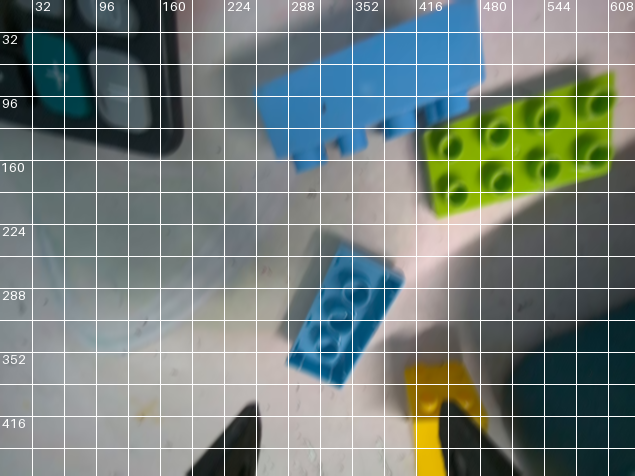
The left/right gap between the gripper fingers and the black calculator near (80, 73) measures 3 in left.
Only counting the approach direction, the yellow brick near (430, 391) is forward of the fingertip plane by 1 in.
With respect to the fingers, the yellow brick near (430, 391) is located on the right.
